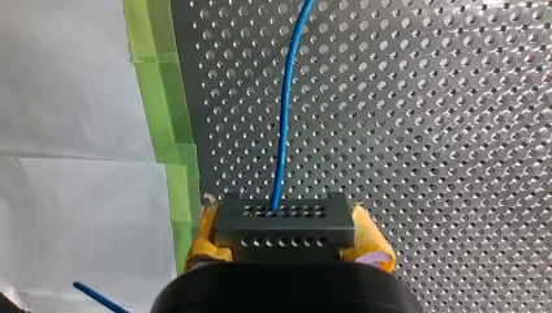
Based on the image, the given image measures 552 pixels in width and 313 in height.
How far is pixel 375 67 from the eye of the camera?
1.327 feet

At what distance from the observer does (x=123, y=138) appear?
18.46 inches

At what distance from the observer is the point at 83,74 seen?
44.1cm

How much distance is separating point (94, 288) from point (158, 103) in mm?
323

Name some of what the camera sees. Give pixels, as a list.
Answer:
- thin blue cable [284,118]

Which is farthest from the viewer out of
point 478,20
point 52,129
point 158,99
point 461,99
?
point 52,129

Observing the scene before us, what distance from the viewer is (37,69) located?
0.446 metres

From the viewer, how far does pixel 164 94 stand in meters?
0.439

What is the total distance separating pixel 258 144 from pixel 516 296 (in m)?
0.388

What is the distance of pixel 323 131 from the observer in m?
0.439

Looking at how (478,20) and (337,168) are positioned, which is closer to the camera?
(478,20)

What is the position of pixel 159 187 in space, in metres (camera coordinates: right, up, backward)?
(-0.148, -0.025, -0.491)

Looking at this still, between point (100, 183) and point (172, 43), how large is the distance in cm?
20.7

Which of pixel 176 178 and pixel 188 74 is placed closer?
pixel 188 74

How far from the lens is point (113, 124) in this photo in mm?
462

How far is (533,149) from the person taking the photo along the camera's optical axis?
0.424m

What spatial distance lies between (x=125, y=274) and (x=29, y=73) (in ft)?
0.959

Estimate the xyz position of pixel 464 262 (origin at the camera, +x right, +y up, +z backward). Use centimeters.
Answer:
(23.2, -11.9, -49.1)
